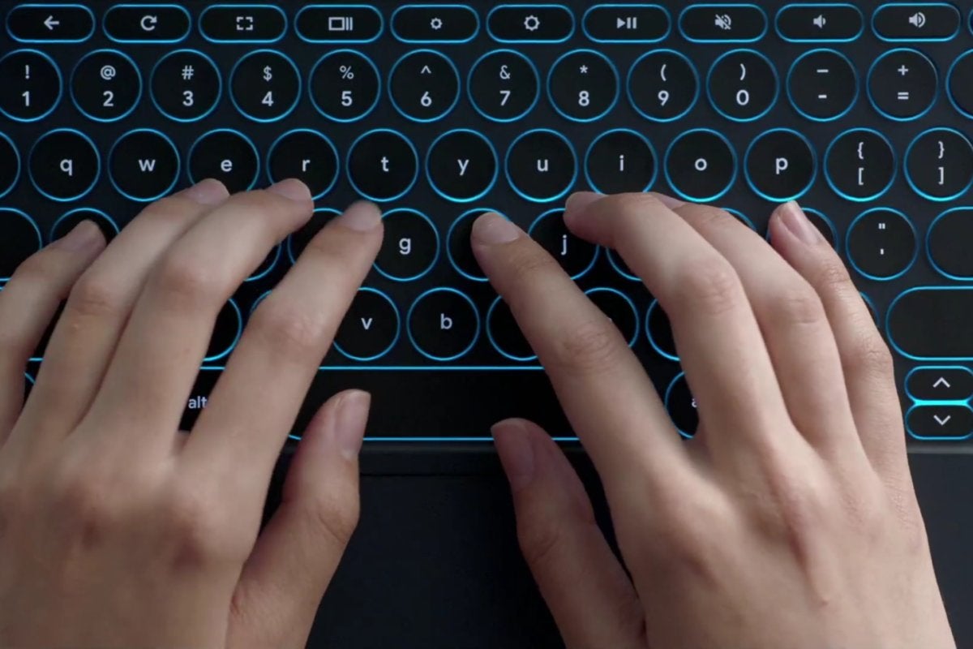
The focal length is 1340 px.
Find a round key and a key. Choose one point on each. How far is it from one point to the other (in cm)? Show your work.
Round key: pixel (621, 162), depth ≈ 32.4 cm
Key: pixel (369, 327), depth ≈ 32.0 cm
Offset across the image ≈ 7.2 cm
Depth offset = 32.4 − 32.0 = 0.4 cm
Straight-line distance = √(offset across the image² + depth offset²) = √(7.2² + 0.4²) = 7.2 cm
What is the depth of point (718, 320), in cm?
29.4
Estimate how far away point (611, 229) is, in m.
0.31
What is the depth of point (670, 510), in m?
0.29
